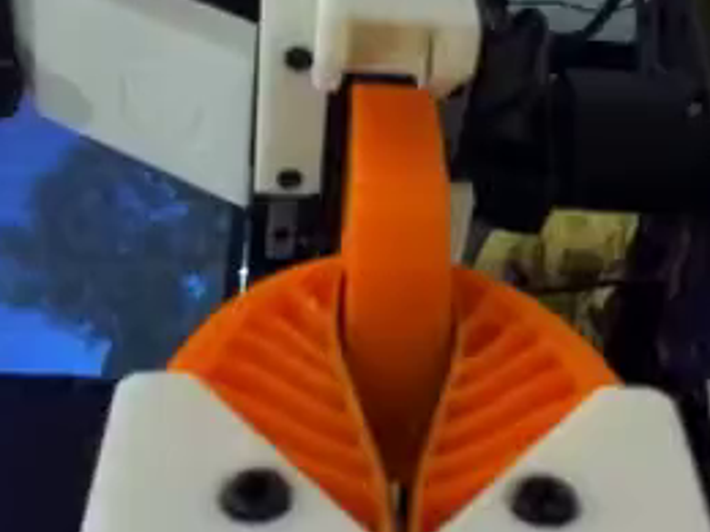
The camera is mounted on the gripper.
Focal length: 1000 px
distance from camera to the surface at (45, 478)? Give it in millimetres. roughly 1826 millimetres
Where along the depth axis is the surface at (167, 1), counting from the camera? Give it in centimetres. roughly 31.2 centimetres
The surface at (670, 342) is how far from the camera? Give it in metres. roughly 0.445 metres
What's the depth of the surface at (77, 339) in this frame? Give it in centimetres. roughly 241.3 centimetres
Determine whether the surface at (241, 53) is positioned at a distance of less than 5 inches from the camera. no
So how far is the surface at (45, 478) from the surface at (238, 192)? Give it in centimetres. roughly 164.7 centimetres
